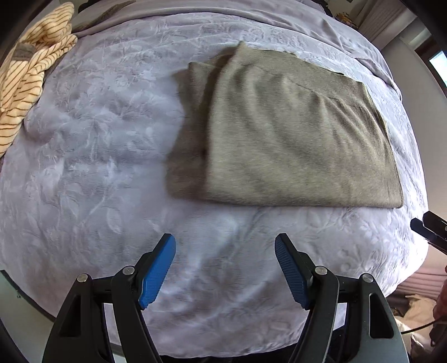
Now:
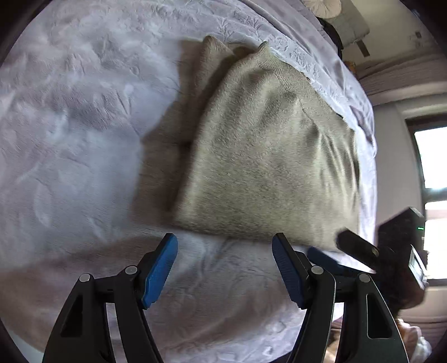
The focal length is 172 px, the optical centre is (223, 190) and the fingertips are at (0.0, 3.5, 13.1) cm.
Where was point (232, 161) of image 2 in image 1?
[241, 145]
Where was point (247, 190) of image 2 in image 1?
[262, 163]
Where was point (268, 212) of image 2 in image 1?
[287, 178]
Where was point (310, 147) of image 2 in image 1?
[314, 114]
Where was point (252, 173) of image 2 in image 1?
[262, 151]
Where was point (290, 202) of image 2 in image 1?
[306, 166]
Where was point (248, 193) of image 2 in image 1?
[264, 166]
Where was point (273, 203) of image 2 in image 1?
[290, 170]
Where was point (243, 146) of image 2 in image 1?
[246, 133]
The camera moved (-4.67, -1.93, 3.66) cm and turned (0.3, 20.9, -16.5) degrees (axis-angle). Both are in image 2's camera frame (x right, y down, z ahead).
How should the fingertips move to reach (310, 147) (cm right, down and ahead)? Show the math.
Same point in image 1: (314, 114)
Lens distortion: too large to triangulate
Depth ≈ 22.2 cm
Right of the camera ≈ 12.7 cm
Down from the camera ≈ -6.2 cm
Offset = (right, down, depth) - fingertips = (12.7, -6.2, 22.2) - (0.0, 3.5, 13.1) = (12.7, -9.7, 9.1) cm
If I closed now, would that point be between the fingertips? no
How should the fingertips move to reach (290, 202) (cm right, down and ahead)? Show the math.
Same point in image 1: (306, 166)
Lens distortion: small
With the camera's turn undone = (306, 166) rotated by (-0.3, -20.9, 16.5) degrees = (241, 183)
Parallax in x = 241 - 290 = -49 px
Pixels from centre = 241 - 223 = 18 px
Depth = (focal length * move right - pixels from centre * move ahead) / parallax = (172 * (-4.67) - 18 * 3.66) / (-49) = (-803.24 - 65.88) / (-49) = -869.12 / (-49) = 17.7 cm
Right of the camera ≈ 7.2 cm
Down from the camera ≈ 1.4 cm
Offset = (right, down, depth) - fingertips = (7.2, 1.4, 17.7) - (0.0, 3.5, 13.1) = (7.2, -2.1, 4.6) cm
If I closed now, would that point be between the fingertips? no
